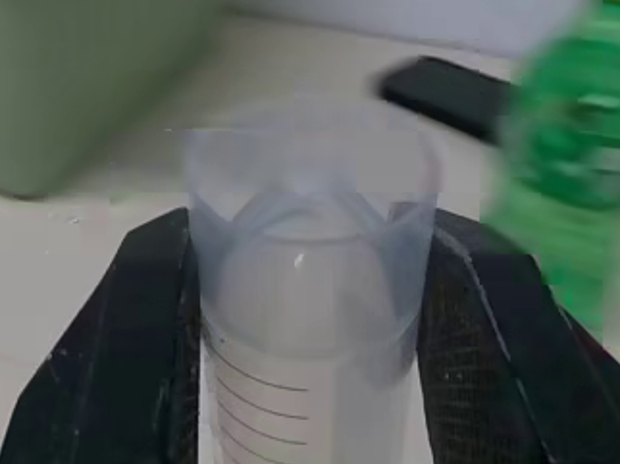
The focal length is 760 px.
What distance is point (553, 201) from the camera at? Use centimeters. 31.1 cm.
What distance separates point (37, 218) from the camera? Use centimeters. 36.9 cm.
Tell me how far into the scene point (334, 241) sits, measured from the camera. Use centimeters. 7.8 cm.
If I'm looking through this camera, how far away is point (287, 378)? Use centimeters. 9.0 cm.
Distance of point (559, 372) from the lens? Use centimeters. 6.9 cm.
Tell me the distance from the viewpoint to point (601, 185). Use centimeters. 30.2 cm.
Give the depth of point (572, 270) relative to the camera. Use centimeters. 32.8 cm.
